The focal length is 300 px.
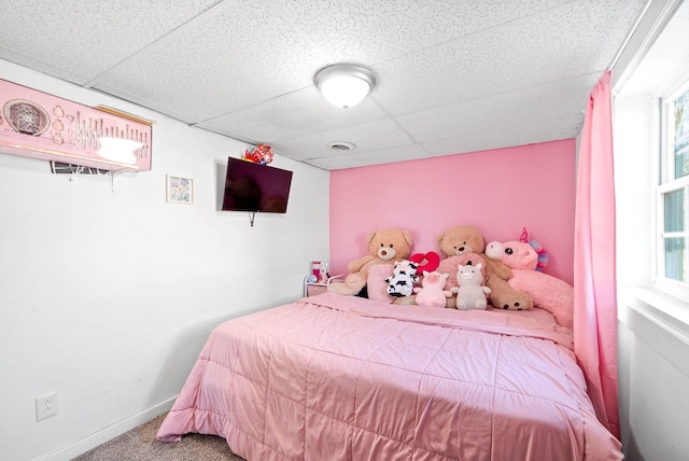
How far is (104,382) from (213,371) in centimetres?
65

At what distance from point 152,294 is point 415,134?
231cm

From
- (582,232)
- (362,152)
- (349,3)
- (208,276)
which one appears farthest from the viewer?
(362,152)

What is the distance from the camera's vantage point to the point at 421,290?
271 cm

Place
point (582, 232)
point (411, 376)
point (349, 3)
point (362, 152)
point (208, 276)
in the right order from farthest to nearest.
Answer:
point (362, 152) → point (208, 276) → point (582, 232) → point (411, 376) → point (349, 3)

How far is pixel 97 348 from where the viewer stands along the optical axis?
5.87 feet

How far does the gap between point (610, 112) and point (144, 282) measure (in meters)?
2.81

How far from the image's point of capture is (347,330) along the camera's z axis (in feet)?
6.16

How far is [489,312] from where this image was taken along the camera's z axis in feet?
7.29

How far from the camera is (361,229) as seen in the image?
11.8 feet

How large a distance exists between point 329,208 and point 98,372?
8.75 feet

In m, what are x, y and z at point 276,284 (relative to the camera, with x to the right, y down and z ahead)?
(-0.70, 0.55, 3.03)

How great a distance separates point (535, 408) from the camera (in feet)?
3.54

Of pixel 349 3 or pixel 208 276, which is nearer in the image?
pixel 349 3

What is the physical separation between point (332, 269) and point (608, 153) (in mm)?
2913

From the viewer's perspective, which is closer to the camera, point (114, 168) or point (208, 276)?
point (114, 168)

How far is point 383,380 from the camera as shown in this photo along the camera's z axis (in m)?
1.33

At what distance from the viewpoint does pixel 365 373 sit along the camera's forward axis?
4.54ft

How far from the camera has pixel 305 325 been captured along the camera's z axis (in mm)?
1957

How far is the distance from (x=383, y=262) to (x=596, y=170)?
2.03 meters

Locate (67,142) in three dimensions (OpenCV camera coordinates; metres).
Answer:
(-1.47, -0.47, 1.58)

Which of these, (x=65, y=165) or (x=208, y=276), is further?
(x=208, y=276)

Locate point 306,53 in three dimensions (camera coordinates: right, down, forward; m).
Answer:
(-0.18, -0.82, 1.37)
